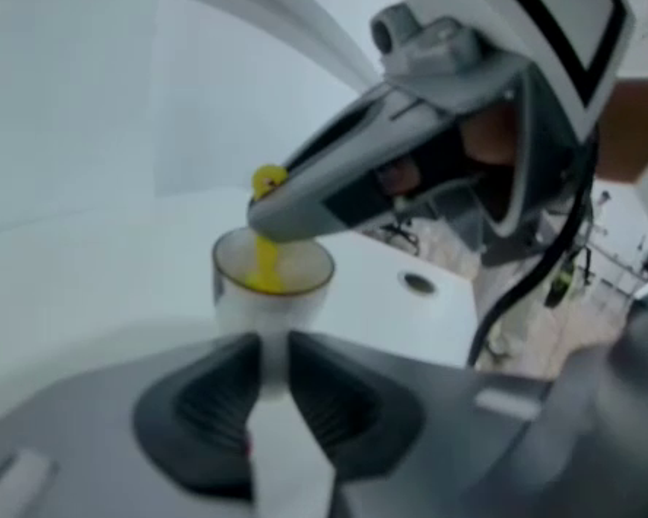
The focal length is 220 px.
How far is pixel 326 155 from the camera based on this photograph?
2.98 inches

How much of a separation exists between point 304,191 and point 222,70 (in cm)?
71.4

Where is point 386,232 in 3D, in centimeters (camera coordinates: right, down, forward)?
(63.8, -25.8, 228.2)

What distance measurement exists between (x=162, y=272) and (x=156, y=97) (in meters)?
0.497

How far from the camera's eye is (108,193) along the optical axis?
26.7cm

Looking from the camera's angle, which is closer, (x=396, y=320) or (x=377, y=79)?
(x=396, y=320)

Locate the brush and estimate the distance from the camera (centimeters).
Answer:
[269,266], 12.1 centimeters

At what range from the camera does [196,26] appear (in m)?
0.321

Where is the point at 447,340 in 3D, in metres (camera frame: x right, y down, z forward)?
(0.134, 0.089, 0.232)

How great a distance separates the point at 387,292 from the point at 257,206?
225 millimetres

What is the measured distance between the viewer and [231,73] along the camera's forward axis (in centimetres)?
49.0

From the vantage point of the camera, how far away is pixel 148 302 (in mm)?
170

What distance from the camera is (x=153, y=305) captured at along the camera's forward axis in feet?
0.558

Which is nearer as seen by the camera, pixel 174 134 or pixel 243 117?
pixel 174 134

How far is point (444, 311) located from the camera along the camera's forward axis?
27.3 centimetres

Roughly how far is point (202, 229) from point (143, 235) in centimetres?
9.1

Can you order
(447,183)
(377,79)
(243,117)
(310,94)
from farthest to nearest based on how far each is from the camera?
(377,79)
(310,94)
(243,117)
(447,183)

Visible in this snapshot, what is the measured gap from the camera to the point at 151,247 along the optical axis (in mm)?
233
